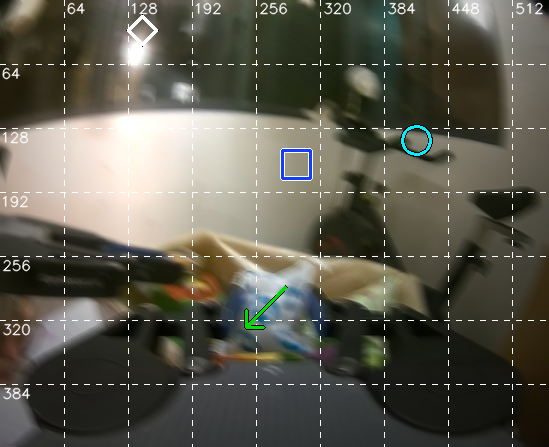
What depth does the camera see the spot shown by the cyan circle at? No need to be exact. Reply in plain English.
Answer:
The camera is 99 cm from the spot shown by the cyan circle.
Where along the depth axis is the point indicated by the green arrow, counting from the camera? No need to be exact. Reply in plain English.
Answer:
Approximately 13 cm.
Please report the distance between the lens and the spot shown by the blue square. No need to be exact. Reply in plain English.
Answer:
Somewhere near 130 cm.
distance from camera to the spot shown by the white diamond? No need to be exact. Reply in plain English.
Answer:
The depth is 88 cm.
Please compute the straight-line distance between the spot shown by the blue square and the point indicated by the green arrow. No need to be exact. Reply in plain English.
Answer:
Somewhere around 124 cm.
